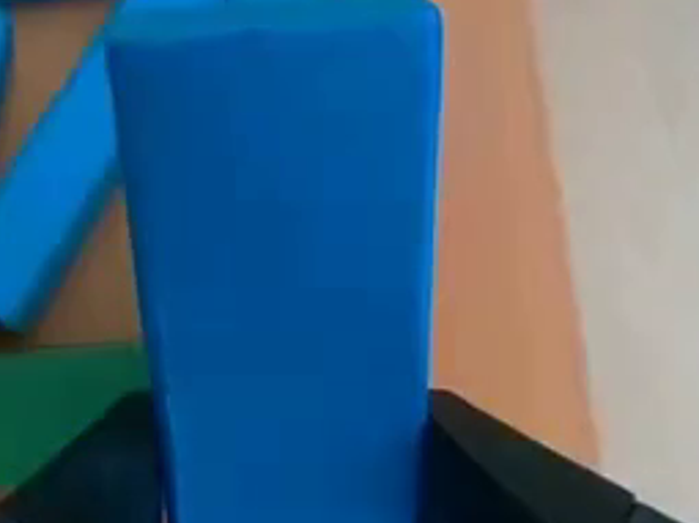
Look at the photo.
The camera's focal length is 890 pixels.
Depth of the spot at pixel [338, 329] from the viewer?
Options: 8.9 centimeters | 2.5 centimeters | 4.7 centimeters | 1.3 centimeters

8.9 centimeters

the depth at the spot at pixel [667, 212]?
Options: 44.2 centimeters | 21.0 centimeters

21.0 centimeters

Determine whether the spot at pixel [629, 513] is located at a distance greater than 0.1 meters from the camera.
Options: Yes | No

No

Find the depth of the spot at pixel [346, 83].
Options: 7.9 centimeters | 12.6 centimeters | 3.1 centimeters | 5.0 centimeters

7.9 centimeters

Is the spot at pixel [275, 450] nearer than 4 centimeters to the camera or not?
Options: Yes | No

No

